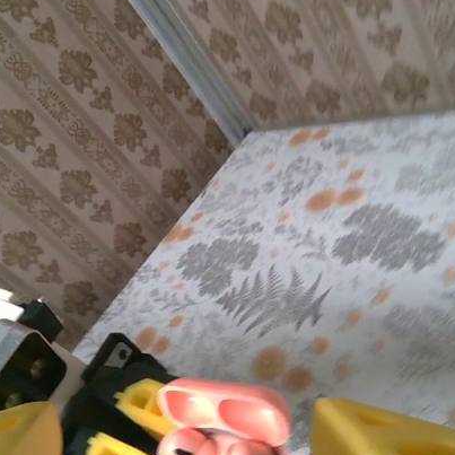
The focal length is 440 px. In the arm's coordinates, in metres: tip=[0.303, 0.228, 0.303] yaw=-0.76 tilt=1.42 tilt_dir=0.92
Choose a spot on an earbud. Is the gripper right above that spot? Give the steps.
Earbud: at (191, 451)
Spot straight below the gripper: below the picture
Error right in the picture ≈ -0.048 m
Error up in the picture ≈ 0.042 m
Picture right, in the arm's axes = (cos(yaw), sin(yaw)) = (cos(-0.76), sin(-0.76)) = (0.725, -0.689)
Picture up, in the arm's axes = (-sin(yaw), cos(yaw)) = (0.689, 0.725)
Move = error right · picture right + error up · picture up = -0.048 · (0.725, -0.689) + 0.042 · (0.689, 0.725) = (-0.006, 0.064) m
Target = tip + move = (0.303, 0.228) + (-0.006, 0.064) = (0.297, 0.292) m
Length of the move = √((-0.006)² + 0.064²) = 0.064 m
Lined up (within 0.02 m)? 0.064 ≥ 0.02, so no
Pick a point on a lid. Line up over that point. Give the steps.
Lid: at (251, 411)
Spot straight below the gripper: below the picture
Error right in the picture ≈ -0.017 m
Error up in the picture ≈ 0.046 m
Picture right, in the arm's axes = (cos(yaw), sin(yaw)) = (cos(-0.76), sin(-0.76)) = (0.725, -0.689)
Picture up, in the arm's axes = (-sin(yaw), cos(yaw)) = (0.689, 0.725)
Move = error right · picture right + error up · picture up = -0.017 · (0.725, -0.689) + 0.046 · (0.689, 0.725) = (0.019, 0.045) m
Target = tip + move = (0.303, 0.228) + (0.019, 0.045) = (0.322, 0.273) m
Length of the move = √(0.019² + 0.045²) = 0.049 m
Lined up before moving (within 0.02 m)? 0.049 ≥ 0.02, so no
